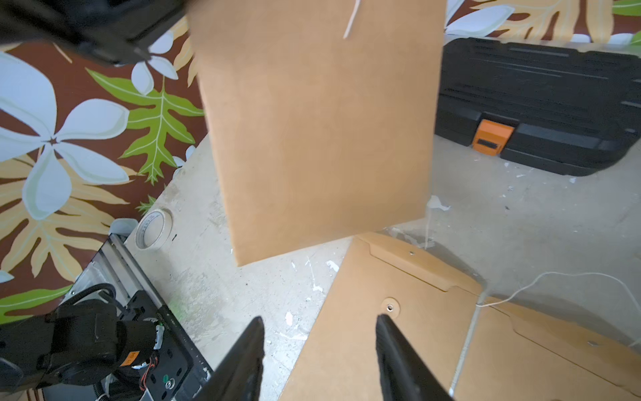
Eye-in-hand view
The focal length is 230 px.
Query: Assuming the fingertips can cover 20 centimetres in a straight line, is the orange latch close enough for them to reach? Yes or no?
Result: No
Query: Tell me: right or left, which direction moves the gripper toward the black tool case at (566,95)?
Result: Right
